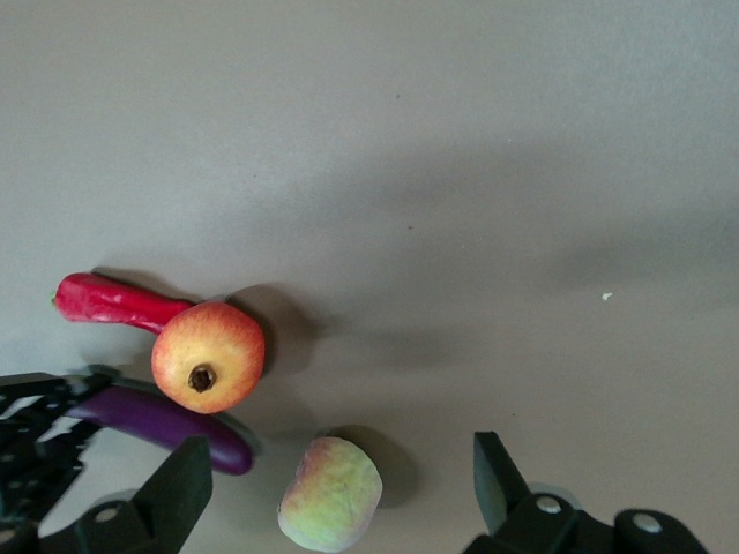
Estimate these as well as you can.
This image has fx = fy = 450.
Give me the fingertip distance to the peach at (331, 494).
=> 17.0 cm
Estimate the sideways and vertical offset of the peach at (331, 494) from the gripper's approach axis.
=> 1.6 cm to the left, 10.6 cm down
